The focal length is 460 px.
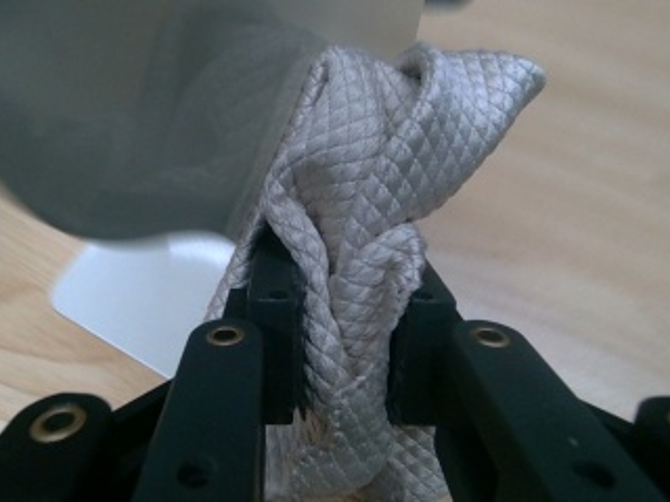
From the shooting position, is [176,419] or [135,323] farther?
[135,323]

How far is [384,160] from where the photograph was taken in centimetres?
8.4

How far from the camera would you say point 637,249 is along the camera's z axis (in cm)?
18.8

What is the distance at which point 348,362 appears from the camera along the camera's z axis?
8.4cm

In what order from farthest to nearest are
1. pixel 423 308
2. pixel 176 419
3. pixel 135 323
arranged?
pixel 135 323
pixel 423 308
pixel 176 419

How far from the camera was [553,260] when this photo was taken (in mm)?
184

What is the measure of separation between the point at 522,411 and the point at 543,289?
132 millimetres

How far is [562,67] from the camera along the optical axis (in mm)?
233

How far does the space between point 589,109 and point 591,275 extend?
0.09 metres

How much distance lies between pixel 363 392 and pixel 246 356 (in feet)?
0.09

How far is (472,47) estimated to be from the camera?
0.780 feet

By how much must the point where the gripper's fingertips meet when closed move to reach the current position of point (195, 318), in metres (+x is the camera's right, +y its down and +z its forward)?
(-0.051, 0.019, 0.053)

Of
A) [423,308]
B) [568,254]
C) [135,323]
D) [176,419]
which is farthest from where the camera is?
[568,254]

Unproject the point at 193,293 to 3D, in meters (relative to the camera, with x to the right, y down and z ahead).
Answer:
(-0.054, 0.016, 0.170)

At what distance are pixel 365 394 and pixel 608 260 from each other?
144 millimetres

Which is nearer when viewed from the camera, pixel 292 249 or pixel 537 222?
pixel 292 249

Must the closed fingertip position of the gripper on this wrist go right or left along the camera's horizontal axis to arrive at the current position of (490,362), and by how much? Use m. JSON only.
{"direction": "right", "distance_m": 0.024}

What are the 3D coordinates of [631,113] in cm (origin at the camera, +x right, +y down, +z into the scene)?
(13.5, -6.3, 22.0)

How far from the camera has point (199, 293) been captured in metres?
0.17

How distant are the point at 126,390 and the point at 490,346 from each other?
0.427 ft

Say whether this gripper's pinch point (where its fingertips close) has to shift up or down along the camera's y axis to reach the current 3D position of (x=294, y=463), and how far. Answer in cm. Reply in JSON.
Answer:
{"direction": "down", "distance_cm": 3.6}

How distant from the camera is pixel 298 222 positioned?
0.292 ft

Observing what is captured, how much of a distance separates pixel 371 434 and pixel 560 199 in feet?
0.49

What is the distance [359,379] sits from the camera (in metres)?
0.08

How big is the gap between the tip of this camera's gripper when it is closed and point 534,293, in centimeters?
10.0

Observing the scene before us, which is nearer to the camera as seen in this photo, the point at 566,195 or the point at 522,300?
the point at 522,300

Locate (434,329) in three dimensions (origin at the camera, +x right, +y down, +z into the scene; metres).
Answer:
(0.017, 0.014, 0.080)
